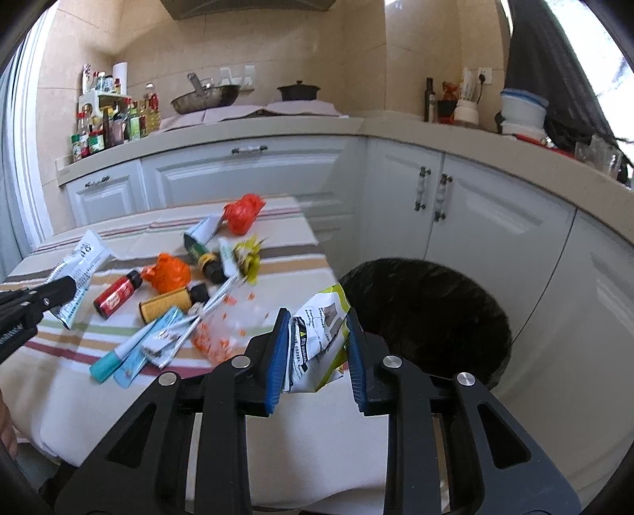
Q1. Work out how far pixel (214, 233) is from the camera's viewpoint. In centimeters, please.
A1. Roughly 34.8 cm from the viewpoint.

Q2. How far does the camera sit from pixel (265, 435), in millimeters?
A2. Estimated at 117 mm.

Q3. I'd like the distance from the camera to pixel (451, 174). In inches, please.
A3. 19.0 in.

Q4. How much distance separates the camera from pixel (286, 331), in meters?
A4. 0.103 m from the camera.

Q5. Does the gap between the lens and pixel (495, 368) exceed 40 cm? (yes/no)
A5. No.

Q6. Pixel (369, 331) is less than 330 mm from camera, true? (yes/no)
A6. No.

